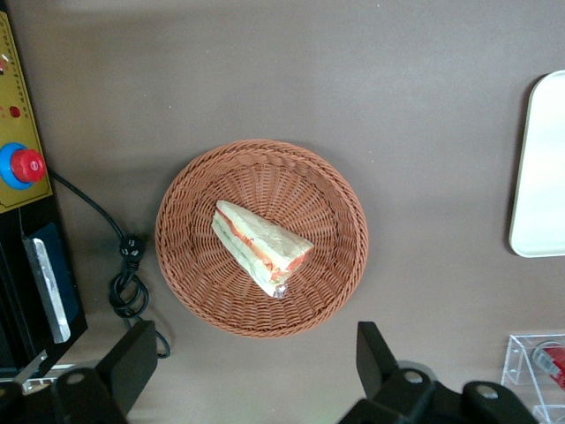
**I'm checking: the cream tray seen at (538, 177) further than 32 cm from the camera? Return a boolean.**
True

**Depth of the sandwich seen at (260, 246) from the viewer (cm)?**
~42.9 cm.

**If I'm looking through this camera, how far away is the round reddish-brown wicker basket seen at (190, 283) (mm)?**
~517 mm.

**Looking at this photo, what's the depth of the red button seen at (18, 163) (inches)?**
~16.3 in.

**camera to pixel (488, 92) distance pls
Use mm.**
~463 mm.

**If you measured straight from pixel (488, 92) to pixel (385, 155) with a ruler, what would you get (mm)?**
~159 mm.

